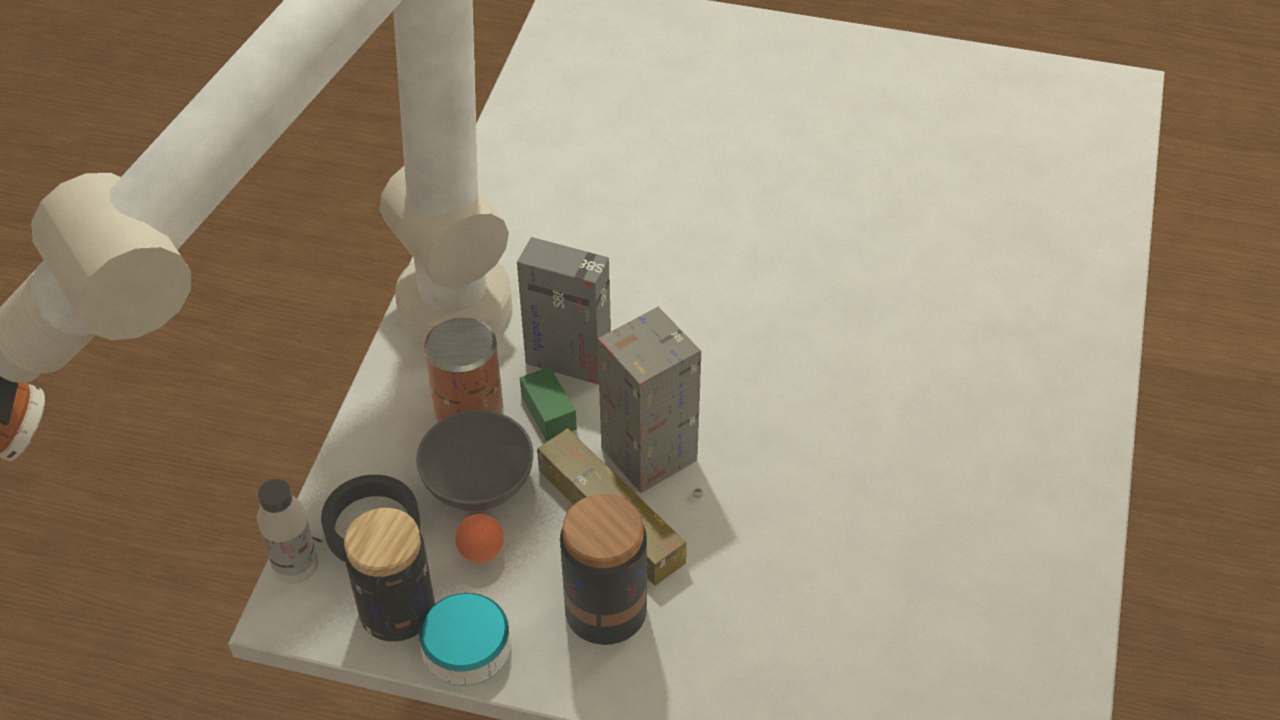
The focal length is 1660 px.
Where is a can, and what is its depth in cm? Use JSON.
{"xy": [463, 367], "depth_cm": 167.3}
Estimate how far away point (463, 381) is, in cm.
168.5
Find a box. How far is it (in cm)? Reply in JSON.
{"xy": [597, 477], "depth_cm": 167.1}
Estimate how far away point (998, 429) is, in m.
1.76
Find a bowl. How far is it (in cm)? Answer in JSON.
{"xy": [475, 459], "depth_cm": 172.9}
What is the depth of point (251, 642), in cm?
159.4
